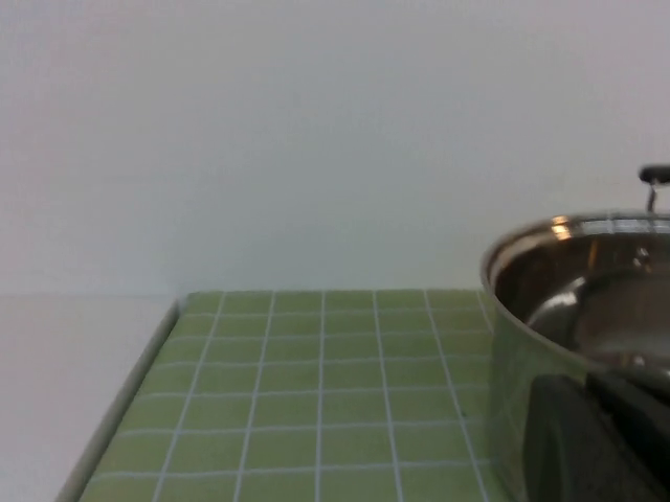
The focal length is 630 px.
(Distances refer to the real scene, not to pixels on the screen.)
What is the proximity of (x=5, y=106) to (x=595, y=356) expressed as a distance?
54.0cm

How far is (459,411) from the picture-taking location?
44.9 centimetres

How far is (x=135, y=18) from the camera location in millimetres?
533

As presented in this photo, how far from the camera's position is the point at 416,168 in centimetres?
57.8

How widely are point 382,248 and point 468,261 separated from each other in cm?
8.6

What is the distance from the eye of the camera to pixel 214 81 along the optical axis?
55.2cm

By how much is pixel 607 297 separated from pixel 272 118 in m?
0.32

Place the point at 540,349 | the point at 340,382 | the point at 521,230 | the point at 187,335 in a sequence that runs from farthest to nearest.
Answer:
the point at 187,335, the point at 340,382, the point at 521,230, the point at 540,349

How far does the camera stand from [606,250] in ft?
1.42

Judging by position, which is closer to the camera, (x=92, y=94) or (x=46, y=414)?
(x=46, y=414)

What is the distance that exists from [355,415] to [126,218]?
314mm

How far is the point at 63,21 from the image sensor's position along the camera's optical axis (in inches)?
21.11

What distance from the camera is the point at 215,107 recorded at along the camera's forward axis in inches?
22.16

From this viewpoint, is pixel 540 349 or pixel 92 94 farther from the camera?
pixel 92 94

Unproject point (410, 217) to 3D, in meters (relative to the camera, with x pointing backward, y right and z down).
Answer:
(-0.601, 0.071, -0.035)

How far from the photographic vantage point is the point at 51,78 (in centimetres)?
55.9

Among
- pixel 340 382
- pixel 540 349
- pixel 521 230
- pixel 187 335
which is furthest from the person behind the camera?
pixel 187 335

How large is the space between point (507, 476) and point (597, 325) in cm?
14.4

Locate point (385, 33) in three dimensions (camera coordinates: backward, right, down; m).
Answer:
(-0.526, 0.041, -0.184)

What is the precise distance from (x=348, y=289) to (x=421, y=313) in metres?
0.09

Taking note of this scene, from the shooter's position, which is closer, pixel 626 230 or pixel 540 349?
pixel 540 349

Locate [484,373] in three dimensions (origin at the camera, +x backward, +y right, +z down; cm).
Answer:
(-48.8, 11.5, 9.4)

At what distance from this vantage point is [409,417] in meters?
0.45
